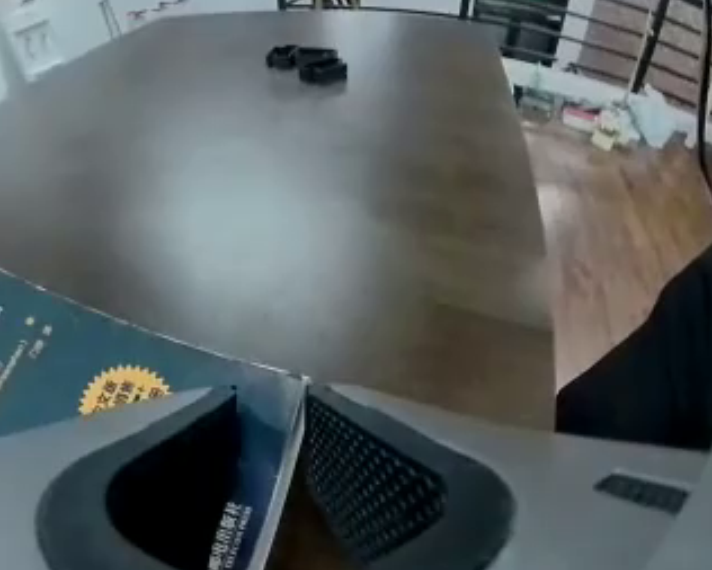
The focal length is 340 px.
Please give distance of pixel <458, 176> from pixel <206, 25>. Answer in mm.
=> 642 mm
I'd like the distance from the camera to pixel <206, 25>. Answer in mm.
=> 520 mm
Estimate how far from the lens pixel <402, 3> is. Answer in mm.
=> 3754 mm
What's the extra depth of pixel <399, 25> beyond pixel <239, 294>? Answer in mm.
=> 336 mm
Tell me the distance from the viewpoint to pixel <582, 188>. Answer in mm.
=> 2095 mm
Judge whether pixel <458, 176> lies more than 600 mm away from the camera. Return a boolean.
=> false
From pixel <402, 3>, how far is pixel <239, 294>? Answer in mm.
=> 5275 mm
